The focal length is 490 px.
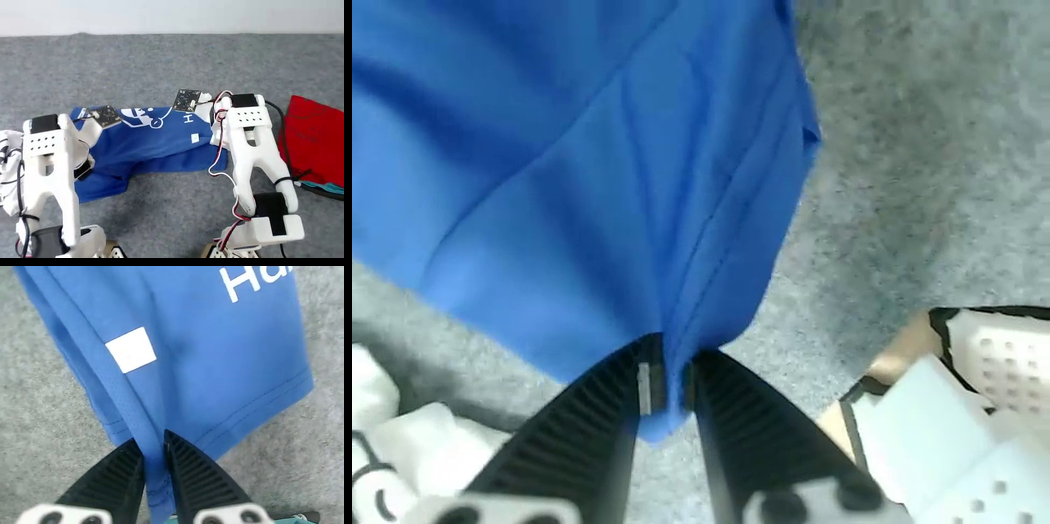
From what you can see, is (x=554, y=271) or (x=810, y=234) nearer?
(x=554, y=271)

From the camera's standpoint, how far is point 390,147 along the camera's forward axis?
15.1 centimetres

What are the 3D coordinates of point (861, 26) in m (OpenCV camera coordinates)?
(0.053, -0.077, 0.161)

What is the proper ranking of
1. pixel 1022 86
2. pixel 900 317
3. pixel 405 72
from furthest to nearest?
pixel 900 317 > pixel 1022 86 > pixel 405 72

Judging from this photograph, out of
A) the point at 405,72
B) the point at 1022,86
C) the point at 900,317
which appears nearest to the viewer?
the point at 405,72

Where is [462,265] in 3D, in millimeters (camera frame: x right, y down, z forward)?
(-79, 1, 165)

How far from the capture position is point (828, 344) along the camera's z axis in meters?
0.211

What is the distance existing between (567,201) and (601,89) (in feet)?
0.125

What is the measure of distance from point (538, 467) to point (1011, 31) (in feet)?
0.632

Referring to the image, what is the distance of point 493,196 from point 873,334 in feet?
0.521

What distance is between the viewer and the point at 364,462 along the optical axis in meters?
0.161

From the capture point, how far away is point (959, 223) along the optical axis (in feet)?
0.641

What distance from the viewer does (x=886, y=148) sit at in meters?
0.180

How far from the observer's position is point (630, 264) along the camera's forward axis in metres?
0.171

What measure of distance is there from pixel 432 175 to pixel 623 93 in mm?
66

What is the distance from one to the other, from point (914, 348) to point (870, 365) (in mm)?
22

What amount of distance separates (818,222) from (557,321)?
0.104 meters

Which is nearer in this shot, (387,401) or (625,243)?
(625,243)

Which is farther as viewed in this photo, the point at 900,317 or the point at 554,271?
the point at 900,317

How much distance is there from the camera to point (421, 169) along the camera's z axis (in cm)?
15.4

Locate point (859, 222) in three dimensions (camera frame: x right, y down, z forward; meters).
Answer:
(0.062, -0.016, 0.191)

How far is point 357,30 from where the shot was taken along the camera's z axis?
0.137 meters

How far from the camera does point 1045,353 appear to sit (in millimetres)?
207
